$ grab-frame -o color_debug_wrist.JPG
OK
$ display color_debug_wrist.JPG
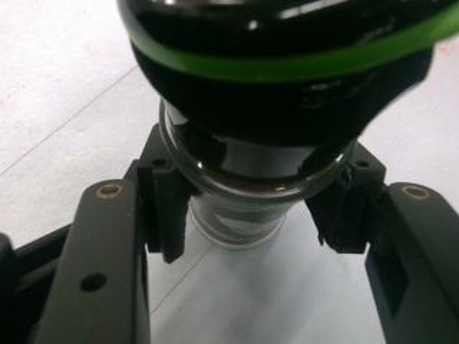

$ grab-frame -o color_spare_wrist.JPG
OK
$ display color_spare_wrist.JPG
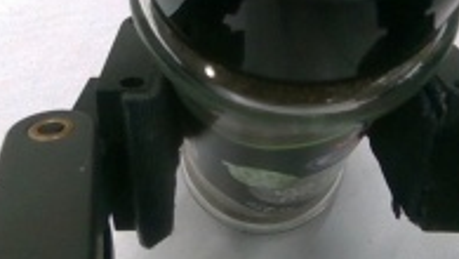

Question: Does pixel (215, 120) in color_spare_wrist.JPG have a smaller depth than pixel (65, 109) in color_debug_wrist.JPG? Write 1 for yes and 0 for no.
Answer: 1

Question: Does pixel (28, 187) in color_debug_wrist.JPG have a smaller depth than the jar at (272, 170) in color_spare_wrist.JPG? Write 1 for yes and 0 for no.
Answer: 0

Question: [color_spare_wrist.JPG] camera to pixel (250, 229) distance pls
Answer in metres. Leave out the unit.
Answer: 0.124

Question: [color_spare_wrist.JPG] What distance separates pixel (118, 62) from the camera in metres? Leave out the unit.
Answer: 0.064

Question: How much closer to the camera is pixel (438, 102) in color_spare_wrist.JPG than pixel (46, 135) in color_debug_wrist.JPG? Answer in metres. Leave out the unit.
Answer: 0.087

